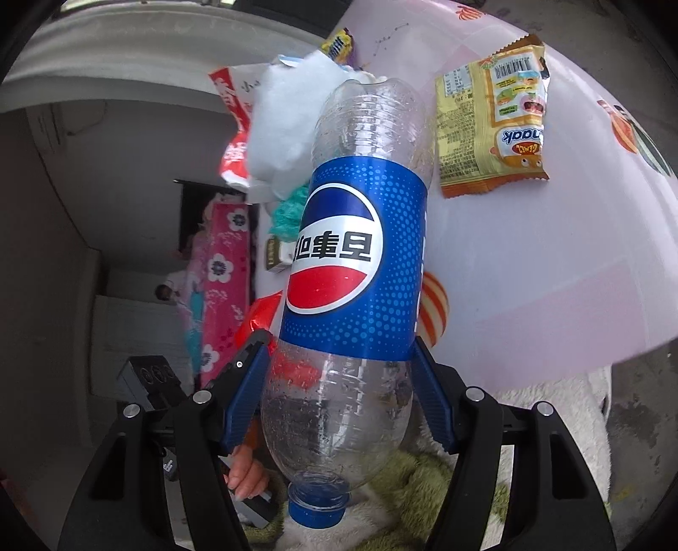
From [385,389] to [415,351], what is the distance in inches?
0.80

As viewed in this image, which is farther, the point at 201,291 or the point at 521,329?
the point at 201,291

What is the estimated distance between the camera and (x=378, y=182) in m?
0.101

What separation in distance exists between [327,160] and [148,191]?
286.0 centimetres

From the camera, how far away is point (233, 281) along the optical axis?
2.138 meters

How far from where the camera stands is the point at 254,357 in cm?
9.5

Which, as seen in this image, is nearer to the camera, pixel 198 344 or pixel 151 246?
pixel 198 344

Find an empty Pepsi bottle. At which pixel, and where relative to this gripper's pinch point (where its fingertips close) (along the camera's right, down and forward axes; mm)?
(356, 254), offset (6, -46, -34)

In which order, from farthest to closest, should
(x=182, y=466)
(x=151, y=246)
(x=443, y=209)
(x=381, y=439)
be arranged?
(x=151, y=246), (x=443, y=209), (x=381, y=439), (x=182, y=466)

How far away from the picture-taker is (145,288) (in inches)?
141.41

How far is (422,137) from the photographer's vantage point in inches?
4.56

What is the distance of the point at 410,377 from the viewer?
9.5cm

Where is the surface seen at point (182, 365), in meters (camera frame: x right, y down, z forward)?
(-2.473, 1.359, 3.487)

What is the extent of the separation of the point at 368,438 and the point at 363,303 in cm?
5.0

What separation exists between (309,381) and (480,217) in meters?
0.110

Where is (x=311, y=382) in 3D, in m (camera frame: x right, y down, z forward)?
(-0.009, 0.035, 0.084)

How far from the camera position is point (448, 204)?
134mm

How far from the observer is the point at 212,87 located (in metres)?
0.642
